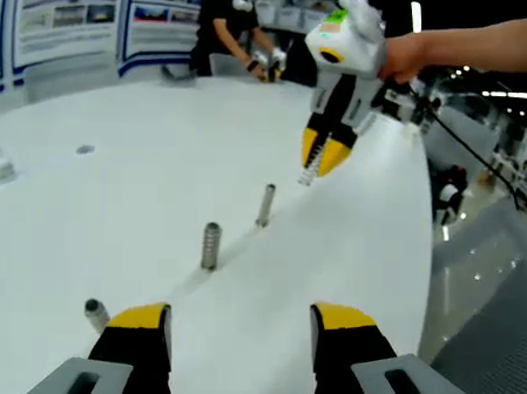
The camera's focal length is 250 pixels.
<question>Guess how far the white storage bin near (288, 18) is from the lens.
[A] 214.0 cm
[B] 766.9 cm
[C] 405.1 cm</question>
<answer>A</answer>
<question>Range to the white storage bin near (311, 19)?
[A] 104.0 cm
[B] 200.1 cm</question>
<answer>B</answer>
